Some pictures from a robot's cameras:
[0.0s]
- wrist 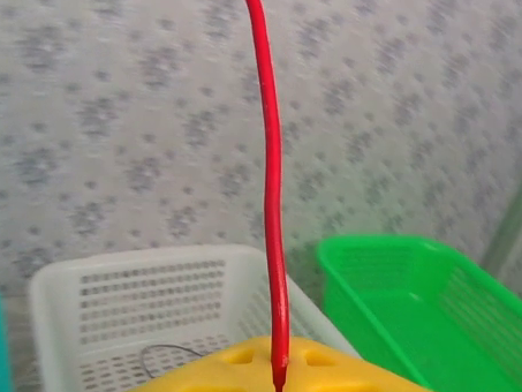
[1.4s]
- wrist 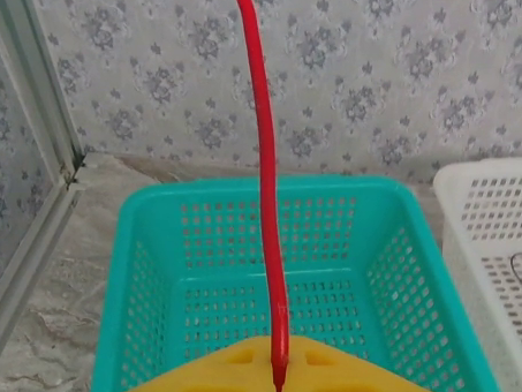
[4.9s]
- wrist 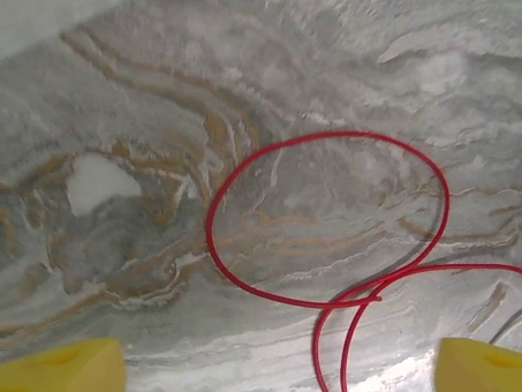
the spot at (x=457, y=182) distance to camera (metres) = 0.172
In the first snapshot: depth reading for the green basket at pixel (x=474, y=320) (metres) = 0.652
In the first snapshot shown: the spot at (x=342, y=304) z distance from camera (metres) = 0.568
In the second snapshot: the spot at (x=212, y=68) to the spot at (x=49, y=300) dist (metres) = 0.296
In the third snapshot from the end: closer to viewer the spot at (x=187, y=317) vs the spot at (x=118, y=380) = spot at (x=118, y=380)
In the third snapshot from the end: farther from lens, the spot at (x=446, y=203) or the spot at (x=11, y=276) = spot at (x=446, y=203)
